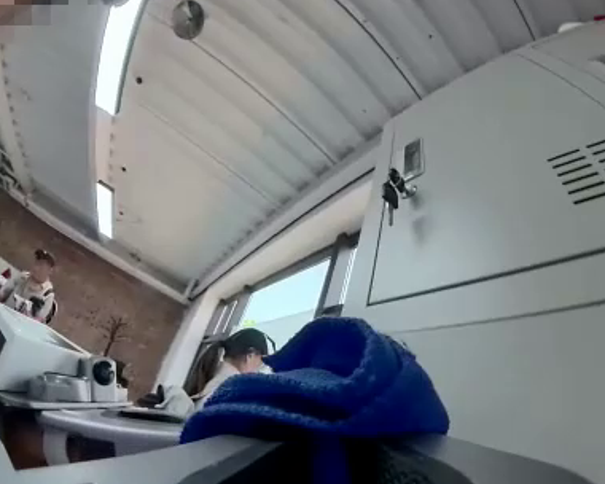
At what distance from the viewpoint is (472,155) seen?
0.218m

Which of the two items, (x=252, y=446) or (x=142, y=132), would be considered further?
(x=142, y=132)

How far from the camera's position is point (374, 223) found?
28.0cm

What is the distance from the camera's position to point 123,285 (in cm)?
376.2

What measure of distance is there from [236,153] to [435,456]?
2205 millimetres

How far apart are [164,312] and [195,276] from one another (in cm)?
92.7

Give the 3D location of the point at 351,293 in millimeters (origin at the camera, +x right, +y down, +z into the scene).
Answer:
(48, 50, 231)

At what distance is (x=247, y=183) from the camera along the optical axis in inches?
87.91

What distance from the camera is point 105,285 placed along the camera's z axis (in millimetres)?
3589

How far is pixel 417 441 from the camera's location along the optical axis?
6.0cm

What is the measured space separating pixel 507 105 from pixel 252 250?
2.565 m

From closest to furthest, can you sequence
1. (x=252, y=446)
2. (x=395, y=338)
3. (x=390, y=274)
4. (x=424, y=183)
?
1. (x=252, y=446)
2. (x=395, y=338)
3. (x=390, y=274)
4. (x=424, y=183)

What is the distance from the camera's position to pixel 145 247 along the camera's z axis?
3.737 meters

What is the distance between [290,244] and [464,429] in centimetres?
214.3

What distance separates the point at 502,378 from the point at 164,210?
11.001 ft

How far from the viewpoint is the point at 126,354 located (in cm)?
337.3

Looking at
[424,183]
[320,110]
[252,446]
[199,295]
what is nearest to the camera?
[252,446]

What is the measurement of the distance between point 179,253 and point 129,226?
0.883 metres

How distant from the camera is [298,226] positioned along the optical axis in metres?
2.015

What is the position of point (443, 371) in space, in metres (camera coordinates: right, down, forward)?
(0.083, 0.074, 0.114)

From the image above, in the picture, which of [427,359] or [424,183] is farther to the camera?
[424,183]

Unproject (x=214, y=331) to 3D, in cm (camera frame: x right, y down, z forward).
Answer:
(-133.2, 128.3, 331.1)
